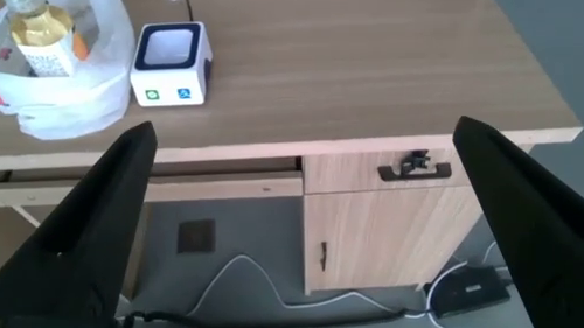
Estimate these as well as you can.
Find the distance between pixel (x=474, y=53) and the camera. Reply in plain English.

Pixel (x=474, y=53) is at a depth of 596mm.

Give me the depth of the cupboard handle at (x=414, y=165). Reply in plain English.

The cupboard handle at (x=414, y=165) lies at roughly 551mm from the camera.

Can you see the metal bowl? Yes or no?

No.

